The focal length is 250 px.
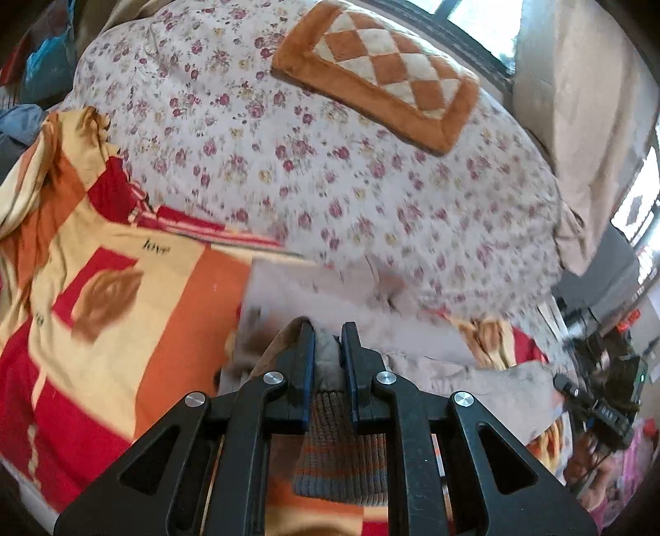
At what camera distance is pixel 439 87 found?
0.381m

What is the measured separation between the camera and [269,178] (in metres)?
0.413

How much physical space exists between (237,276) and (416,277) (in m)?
0.351

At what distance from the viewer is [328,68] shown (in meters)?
0.353

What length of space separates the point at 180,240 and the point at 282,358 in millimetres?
359

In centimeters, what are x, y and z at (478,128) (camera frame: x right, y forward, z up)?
(33.9, 43.0, 31.9)

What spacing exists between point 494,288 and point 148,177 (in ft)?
2.733

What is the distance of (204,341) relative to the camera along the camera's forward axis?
26.4cm

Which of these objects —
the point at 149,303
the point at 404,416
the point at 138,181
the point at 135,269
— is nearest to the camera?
the point at 404,416

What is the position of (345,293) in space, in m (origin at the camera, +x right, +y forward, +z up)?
(0.031, 0.416, -0.038)

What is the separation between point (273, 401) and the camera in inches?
2.82

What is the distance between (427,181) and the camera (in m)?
0.478

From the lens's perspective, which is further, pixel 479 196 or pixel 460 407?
pixel 479 196

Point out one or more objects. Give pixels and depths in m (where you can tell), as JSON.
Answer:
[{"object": "orange-and-cream checked cushion", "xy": [383, 78], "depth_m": 0.369}, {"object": "beige jacket", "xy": [474, 379]}, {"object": "floral quilt", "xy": [330, 164], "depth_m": 0.432}]

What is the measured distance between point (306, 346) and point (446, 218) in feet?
1.695

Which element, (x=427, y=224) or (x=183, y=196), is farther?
(x=427, y=224)

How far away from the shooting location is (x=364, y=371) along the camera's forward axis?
0.282 ft

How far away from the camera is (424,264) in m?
0.508
